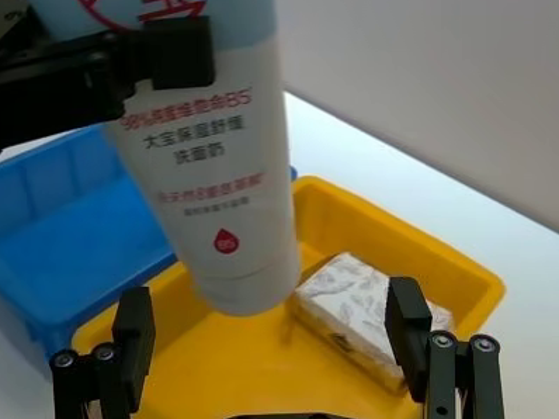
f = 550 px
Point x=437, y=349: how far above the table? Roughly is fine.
24cm
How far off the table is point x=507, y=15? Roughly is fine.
17cm
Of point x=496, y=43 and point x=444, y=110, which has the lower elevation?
Point x=444, y=110
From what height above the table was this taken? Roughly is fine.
35cm
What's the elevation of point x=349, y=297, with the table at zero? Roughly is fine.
4cm
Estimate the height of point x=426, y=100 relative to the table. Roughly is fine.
6cm
